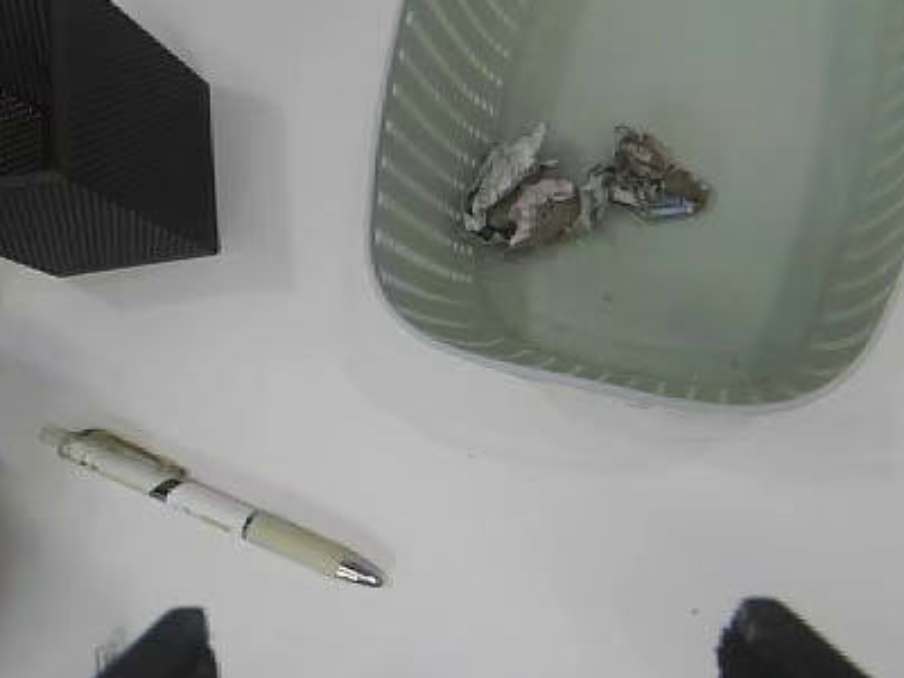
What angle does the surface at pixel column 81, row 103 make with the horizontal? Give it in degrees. Approximately 89°
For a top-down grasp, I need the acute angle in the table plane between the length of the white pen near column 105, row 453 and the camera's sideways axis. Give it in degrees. Approximately 23°
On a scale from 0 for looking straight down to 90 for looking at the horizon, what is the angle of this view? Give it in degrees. Approximately 17°
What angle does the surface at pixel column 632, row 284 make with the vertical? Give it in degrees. Approximately 89°
